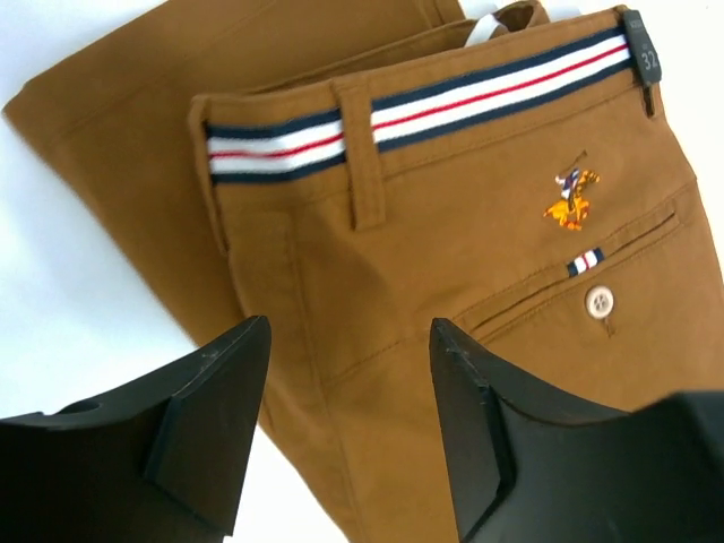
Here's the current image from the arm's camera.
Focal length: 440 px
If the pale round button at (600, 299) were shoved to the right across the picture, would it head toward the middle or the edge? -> the edge
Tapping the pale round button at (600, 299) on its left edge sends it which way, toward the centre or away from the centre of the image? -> away from the centre
